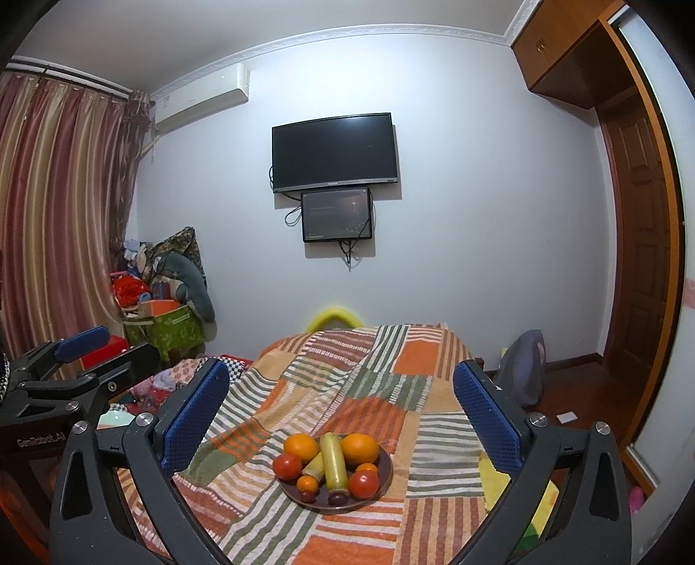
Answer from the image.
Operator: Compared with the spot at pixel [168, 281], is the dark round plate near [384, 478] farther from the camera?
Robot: No
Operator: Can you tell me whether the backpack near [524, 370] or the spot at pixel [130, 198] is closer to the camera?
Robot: The backpack near [524, 370]
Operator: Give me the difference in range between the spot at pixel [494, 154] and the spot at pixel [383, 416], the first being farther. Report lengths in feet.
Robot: Approx. 2.4 ft
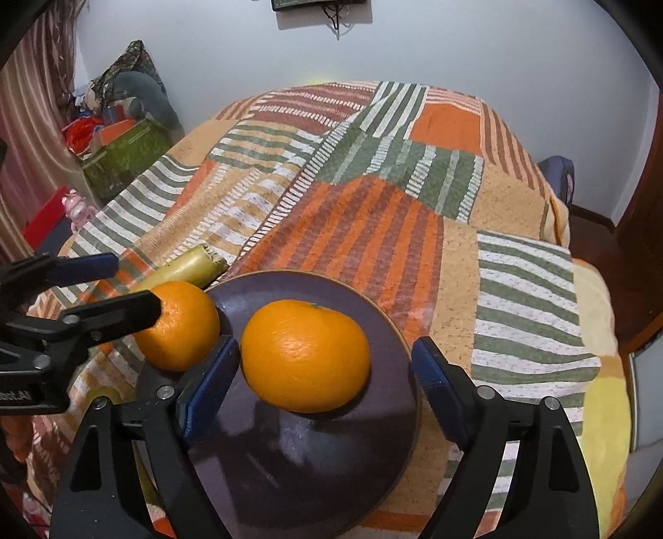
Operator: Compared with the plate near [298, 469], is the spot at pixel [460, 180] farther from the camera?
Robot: Yes
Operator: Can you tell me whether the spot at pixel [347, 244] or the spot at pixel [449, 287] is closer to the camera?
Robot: The spot at pixel [449, 287]
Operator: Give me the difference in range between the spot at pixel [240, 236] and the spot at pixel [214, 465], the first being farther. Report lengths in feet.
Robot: Approx. 0.4 ft
